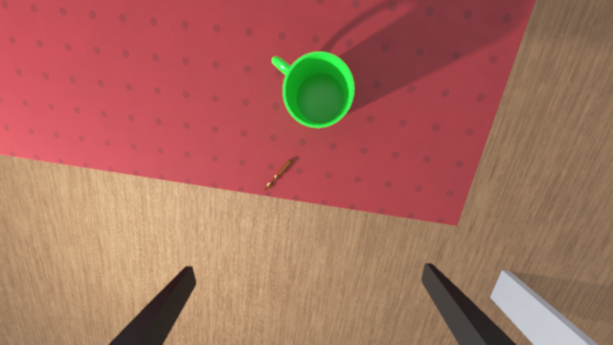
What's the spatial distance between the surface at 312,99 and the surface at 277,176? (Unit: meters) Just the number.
0.150
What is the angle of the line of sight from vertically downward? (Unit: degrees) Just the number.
15
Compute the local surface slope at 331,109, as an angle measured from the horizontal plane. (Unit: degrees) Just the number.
1
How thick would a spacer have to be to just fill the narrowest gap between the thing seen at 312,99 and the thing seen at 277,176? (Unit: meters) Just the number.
0.074
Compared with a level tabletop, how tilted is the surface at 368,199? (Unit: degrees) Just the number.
0
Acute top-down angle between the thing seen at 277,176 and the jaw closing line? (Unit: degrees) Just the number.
48
